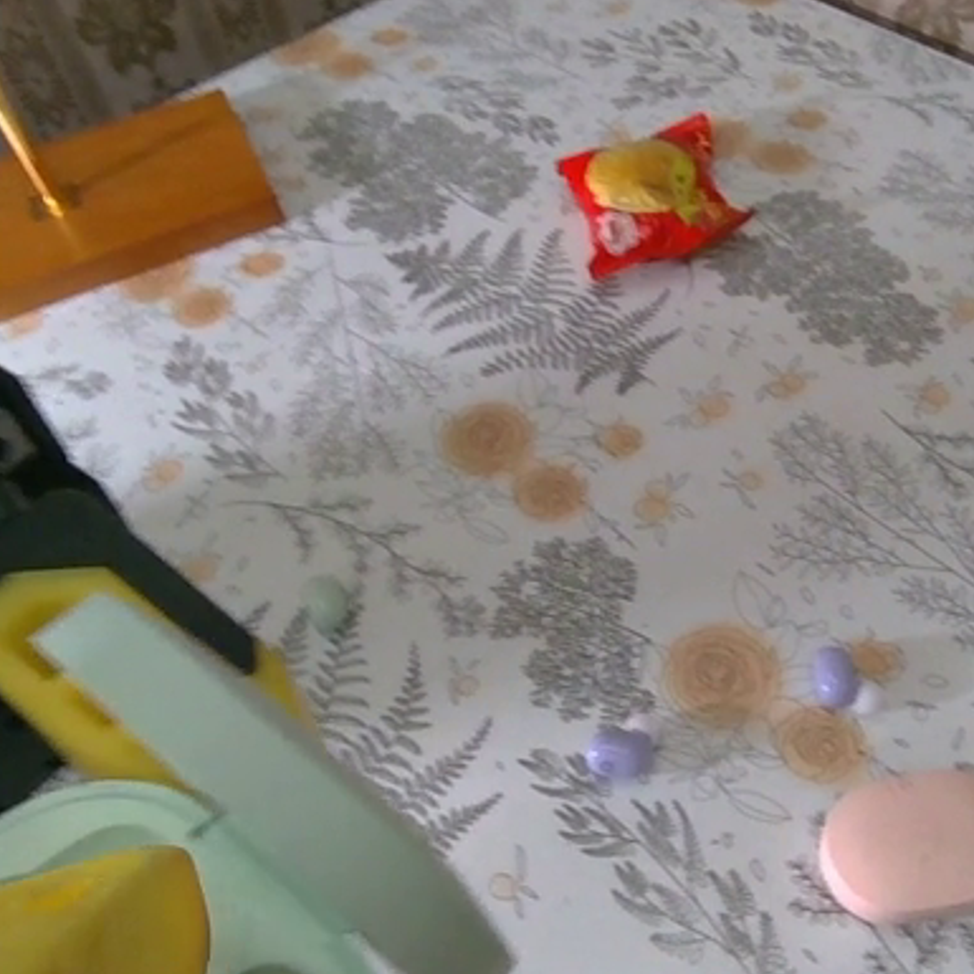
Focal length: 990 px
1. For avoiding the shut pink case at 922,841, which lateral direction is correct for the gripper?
left
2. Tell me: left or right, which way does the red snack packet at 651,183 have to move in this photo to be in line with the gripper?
left
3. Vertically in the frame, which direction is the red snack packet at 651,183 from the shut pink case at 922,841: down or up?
up
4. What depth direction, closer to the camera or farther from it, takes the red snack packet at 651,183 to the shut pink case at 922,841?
closer
